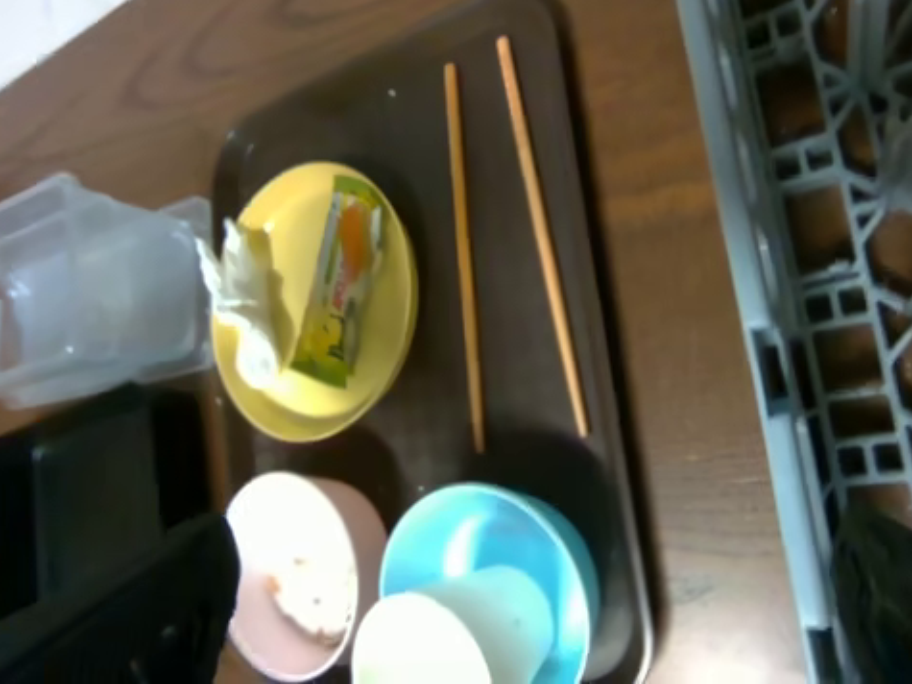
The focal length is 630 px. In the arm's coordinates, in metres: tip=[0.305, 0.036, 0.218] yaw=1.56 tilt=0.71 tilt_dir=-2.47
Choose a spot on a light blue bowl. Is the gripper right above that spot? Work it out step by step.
Light blue bowl: pixel (479, 527)
Where the gripper would land: (753, 452)
Offset right in the image: about -0.142 m
Offset up in the image: about -0.046 m
Image right, in the arm's axes = (cos(yaw), sin(yaw)) = (cos(1.56), sin(1.56)) = (0.011, 1.000)
Image up, in the arm's axes = (-sin(yaw), cos(yaw)) = (-1.000, 0.011)
Move = offset right * image right + offset up * image up = -0.142 * (0.011, 1.000) + (-0.046) * (-1.000, 0.011) = (0.044, -0.143) m
New position = tip + move = (0.305, 0.036) + (0.044, -0.143) = (0.349, -0.107) m
Distance to move = sqrt(0.044^2 + (-0.143)^2) = 0.150 m
Lined up (within 0.02 m)? 0.150 >= 0.02, so no
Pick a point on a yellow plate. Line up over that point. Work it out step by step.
Yellow plate: pixel (304, 408)
Where the gripper would land: (753, 452)
Offset right in the image: about -0.289 m
Offset up in the image: about 0.018 m
Image right, in the arm's axes = (cos(yaw), sin(yaw)) = (cos(1.56), sin(1.56)) = (0.011, 1.000)
Image up, in the arm's axes = (-sin(yaw), cos(yaw)) = (-1.000, 0.011)
Move = offset right * image right + offset up * image up = -0.289 * (0.011, 1.000) + 0.018 * (-1.000, 0.011) = (-0.021, -0.289) m
New position = tip + move = (0.305, 0.036) + (-0.021, -0.289) = (0.284, -0.253) m
Distance to move = sqrt((-0.021)^2 + (-0.289)^2) = 0.290 m
Lined up already (within 0.02 m)? 0.290 >= 0.02, so no
